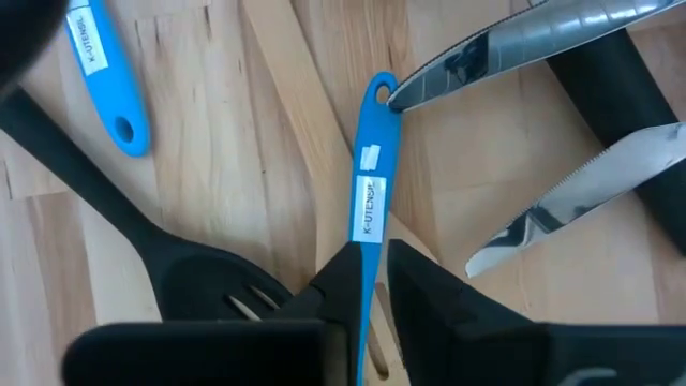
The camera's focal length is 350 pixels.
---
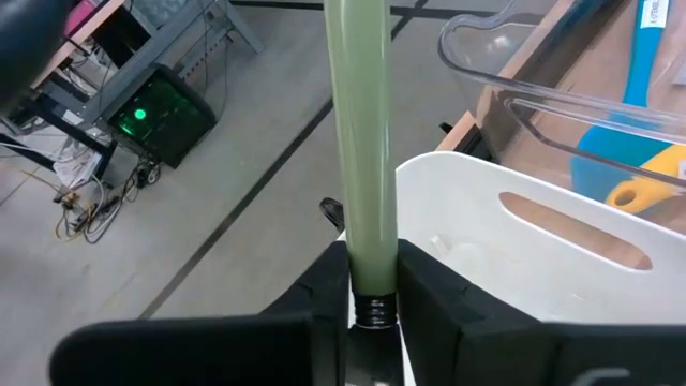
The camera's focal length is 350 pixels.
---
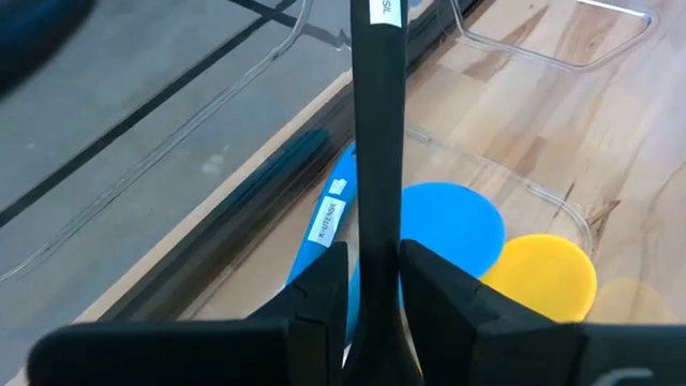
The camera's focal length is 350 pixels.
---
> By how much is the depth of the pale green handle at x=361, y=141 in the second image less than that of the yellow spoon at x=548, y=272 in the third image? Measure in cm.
7.2 cm.
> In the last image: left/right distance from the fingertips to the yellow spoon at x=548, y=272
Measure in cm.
Right 8.0 cm.
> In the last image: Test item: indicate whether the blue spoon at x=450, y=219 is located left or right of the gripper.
Right.
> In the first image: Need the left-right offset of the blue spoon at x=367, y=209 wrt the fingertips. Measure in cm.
Left 0.1 cm.
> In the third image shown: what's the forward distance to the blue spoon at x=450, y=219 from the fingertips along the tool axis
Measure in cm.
Around 5.0 cm.
